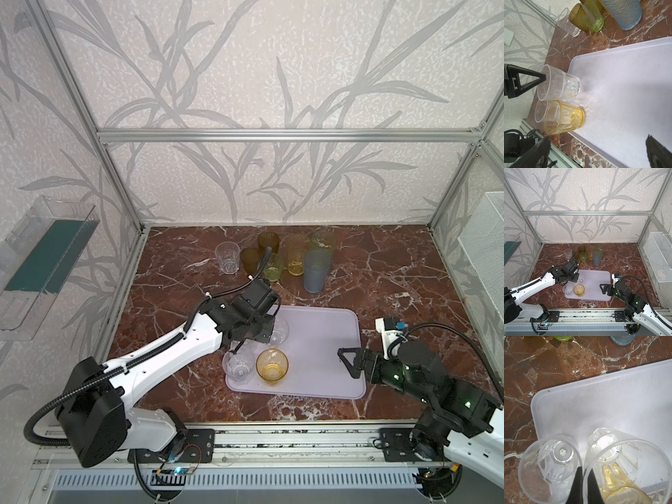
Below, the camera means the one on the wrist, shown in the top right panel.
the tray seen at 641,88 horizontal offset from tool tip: right by 4.1 inches
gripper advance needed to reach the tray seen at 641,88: 5.2 inches
